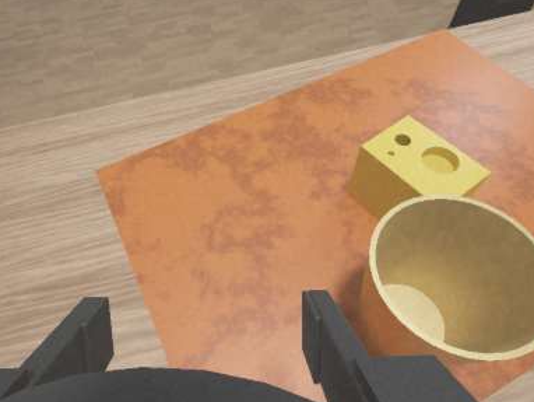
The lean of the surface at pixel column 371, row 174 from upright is 0°.
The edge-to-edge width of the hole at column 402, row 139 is 12 millimeters.
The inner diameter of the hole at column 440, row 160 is 27 millimeters.
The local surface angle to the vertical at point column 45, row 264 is 90°.
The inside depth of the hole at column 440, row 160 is 10 millimeters.
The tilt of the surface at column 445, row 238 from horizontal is 82°.
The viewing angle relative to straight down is 34°.
